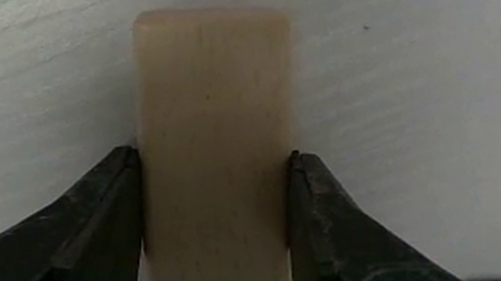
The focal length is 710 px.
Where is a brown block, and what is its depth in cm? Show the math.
Pixel: (213, 68)
Edge pixels: (142, 157), (290, 150)
Size in the image = √((290 - 142)² + (157 - 150)²) = 148 px
Physical size ≈ 3.0 cm
Depth = focal length × physical size / size in the image = 710 × 3.0 / 148 = 14.4 cm
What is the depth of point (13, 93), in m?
0.14
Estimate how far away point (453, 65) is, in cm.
15.2
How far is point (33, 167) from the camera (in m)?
0.15
